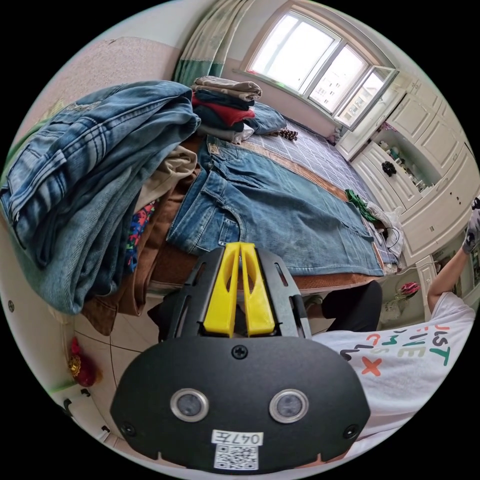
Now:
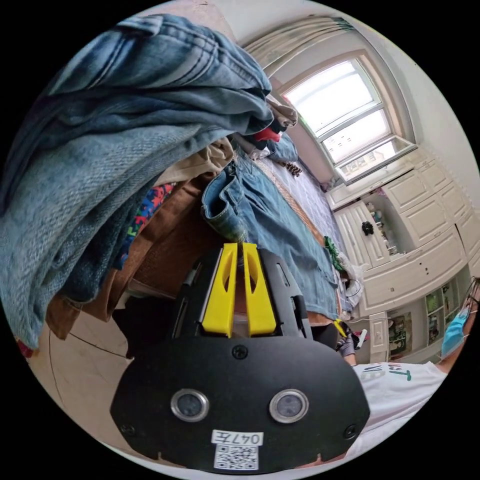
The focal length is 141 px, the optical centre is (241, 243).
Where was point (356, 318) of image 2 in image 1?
[403, 269]
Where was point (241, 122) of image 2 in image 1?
[168, 136]
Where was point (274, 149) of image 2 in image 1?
[257, 124]
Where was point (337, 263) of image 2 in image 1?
[368, 214]
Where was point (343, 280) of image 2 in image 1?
[379, 231]
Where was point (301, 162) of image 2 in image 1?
[297, 124]
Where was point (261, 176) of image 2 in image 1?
[250, 156]
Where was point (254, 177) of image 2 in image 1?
[241, 160]
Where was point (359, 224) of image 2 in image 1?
[379, 166]
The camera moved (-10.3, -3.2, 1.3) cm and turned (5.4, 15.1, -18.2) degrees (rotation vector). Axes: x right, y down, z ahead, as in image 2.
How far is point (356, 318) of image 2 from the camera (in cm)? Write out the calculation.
Match in image 1: (403, 269)
Lens distortion: too large to triangulate
Depth ≈ 141.2 cm
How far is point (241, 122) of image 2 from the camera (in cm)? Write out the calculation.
Match in image 1: (168, 136)
Lens distortion: too large to triangulate
Depth ≈ 14.7 cm
